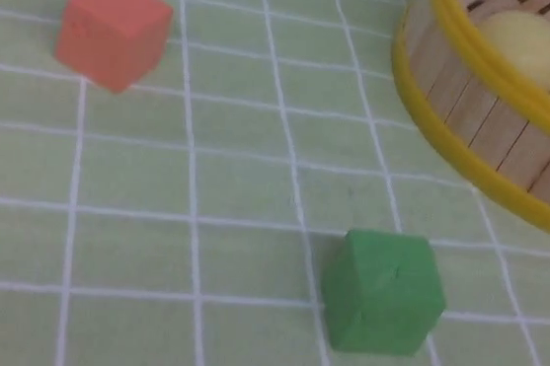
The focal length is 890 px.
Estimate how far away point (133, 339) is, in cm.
32.0
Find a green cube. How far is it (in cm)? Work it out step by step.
Location: (381, 278)
Endpoints: (321, 288), (443, 297)
Size in the image = √((443 − 321)² + (297 − 288)²) = 122 px
Physical size ≈ 5.0 cm
Distance from the camera = focal length × physical size ÷ size in the image = 890 × 5.0 ÷ 122 = 36.5 cm
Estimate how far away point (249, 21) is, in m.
0.496
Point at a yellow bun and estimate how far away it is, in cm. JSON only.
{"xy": [530, 41], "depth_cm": 45.7}
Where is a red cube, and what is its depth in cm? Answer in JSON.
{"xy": [114, 32], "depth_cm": 39.4}
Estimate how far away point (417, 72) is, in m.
0.478
